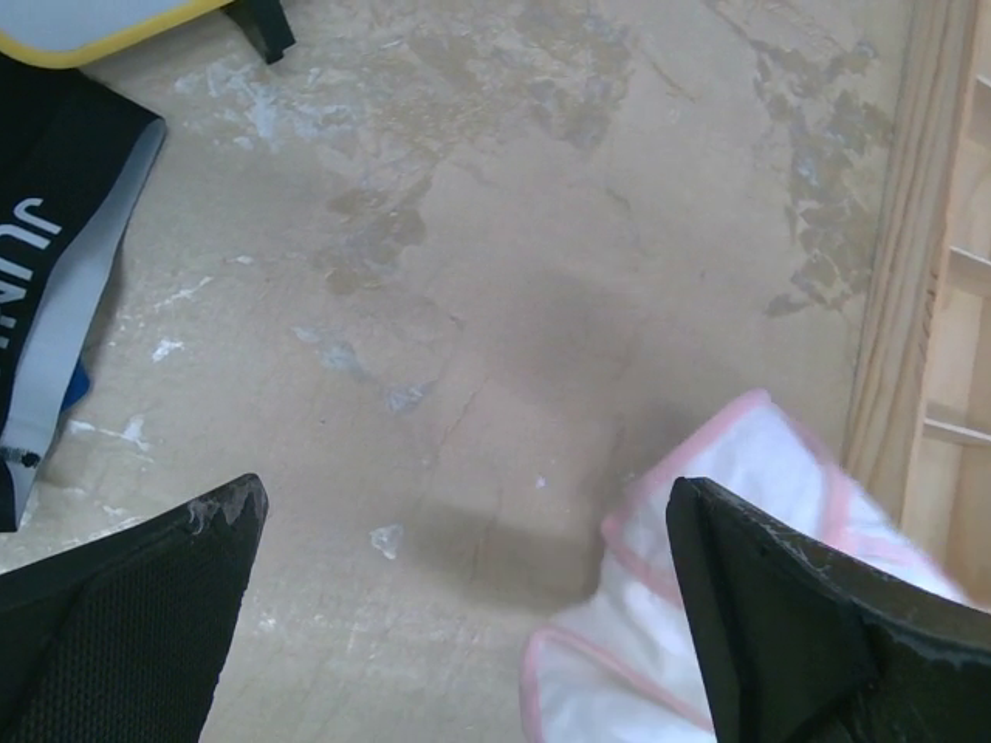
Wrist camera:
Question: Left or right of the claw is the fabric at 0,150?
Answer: In the photo, the fabric at 0,150 is found to the left of the gripper.

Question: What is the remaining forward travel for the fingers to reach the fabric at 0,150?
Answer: In the pointing direction, the distance still to close between the jaws and the fabric at 0,150 is 5.6 in.

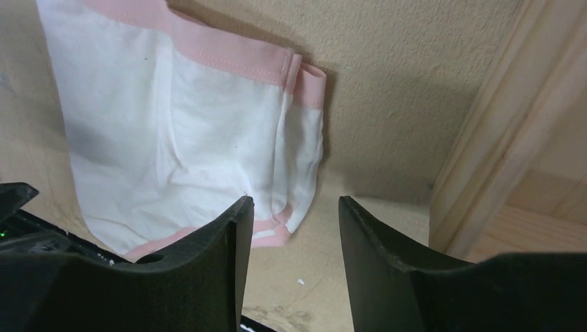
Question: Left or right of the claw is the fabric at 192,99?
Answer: In the photo, the fabric at 192,99 is found to the left of the gripper.

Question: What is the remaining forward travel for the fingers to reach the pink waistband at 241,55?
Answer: In the pointing direction, the distance still to close between the jaws and the pink waistband at 241,55 is 1.2 in.

